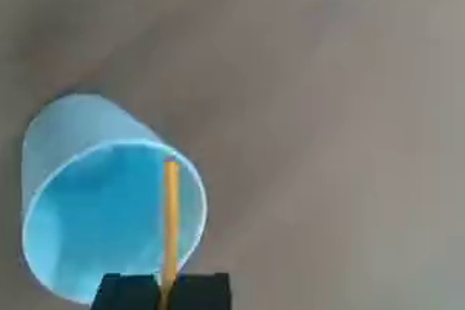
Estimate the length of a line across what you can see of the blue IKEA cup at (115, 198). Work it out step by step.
Real size ≈ 7.4 cm
Opposite edges: (22, 198), (207, 198)
Size in the image = 207 − 22 = 185 px
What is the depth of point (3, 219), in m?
0.31
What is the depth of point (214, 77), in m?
0.32
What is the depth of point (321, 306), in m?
0.42
